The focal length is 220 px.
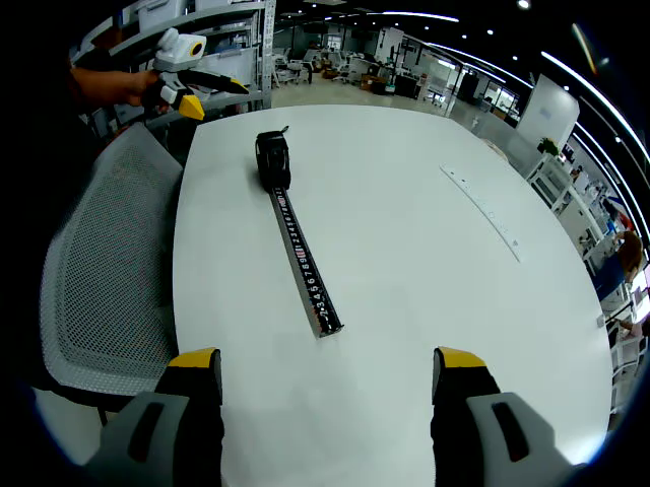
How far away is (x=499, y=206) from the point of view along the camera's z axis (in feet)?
1.349

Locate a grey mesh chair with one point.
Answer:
(102, 275)

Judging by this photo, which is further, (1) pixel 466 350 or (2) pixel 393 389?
(1) pixel 466 350

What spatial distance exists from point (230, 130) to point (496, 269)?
687 millimetres

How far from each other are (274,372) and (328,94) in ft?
12.880

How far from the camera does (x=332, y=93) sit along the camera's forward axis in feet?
9.908

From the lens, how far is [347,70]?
11.344 feet

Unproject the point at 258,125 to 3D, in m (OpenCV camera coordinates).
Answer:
(-0.189, -0.339, 0.487)

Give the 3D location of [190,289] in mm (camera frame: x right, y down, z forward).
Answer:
(-171, 48, 224)

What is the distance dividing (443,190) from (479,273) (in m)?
0.201

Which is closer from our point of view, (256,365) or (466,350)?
(256,365)

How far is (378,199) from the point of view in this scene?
1.143ft

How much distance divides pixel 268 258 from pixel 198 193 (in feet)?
0.651

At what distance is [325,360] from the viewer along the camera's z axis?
20.1 cm

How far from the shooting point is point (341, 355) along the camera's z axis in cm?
20.5

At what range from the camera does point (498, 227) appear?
0.360 m

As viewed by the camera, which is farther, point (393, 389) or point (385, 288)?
point (385, 288)

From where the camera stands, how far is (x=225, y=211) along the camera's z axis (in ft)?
0.986
